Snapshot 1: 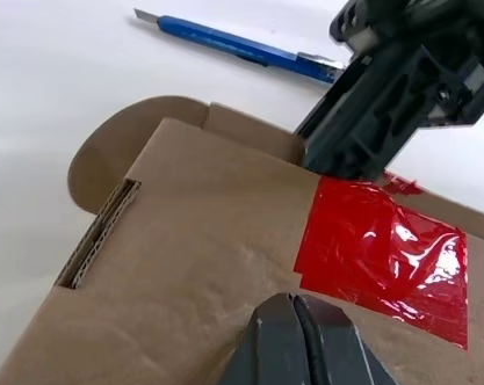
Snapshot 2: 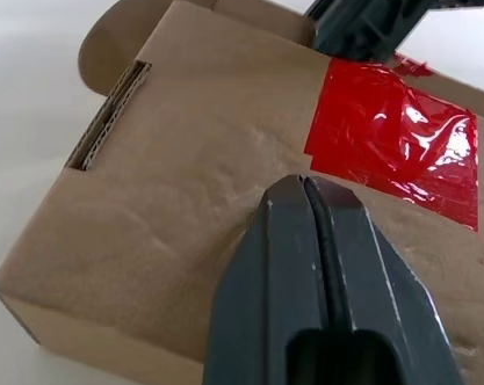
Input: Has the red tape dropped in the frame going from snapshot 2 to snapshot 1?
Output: Yes
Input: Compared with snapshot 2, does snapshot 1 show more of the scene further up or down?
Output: Up
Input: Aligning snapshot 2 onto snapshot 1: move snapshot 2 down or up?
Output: Down
